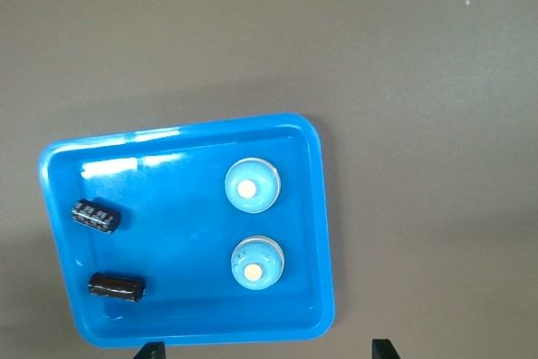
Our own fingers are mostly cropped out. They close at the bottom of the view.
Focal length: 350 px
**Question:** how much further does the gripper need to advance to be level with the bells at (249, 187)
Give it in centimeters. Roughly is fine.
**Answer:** approx. 22 centimeters

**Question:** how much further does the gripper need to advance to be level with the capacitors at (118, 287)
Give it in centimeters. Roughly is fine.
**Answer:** approx. 26 centimeters

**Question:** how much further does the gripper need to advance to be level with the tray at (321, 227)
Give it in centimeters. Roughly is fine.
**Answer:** approx. 23 centimeters

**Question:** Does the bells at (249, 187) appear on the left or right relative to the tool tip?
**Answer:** left

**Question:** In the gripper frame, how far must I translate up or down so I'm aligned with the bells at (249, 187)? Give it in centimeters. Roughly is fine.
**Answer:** up by 7 centimeters

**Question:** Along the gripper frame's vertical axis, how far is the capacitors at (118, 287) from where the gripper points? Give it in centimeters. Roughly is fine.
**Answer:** down by 5 centimeters

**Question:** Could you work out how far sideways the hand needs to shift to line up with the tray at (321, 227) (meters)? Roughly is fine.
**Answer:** right by 0.05 meters

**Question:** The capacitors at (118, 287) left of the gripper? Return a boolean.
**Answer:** true

